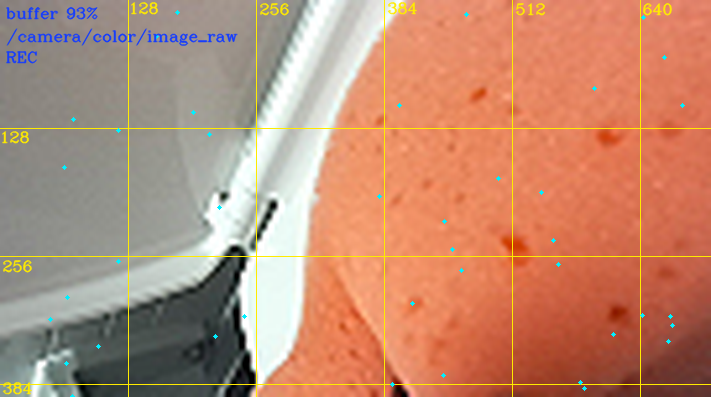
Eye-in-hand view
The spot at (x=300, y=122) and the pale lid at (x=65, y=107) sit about 106 mm from each other.
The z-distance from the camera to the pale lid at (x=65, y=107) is 206 mm.
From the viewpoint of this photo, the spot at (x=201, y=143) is 247 mm away.
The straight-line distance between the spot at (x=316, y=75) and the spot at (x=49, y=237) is 170 mm.
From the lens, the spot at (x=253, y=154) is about 246 mm away.
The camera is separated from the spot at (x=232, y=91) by 230 mm.
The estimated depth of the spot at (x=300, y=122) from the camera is 228 mm.
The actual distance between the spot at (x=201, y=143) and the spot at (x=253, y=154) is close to 29 mm.
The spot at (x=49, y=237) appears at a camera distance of 249 mm.
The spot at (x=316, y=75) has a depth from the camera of 215 mm.
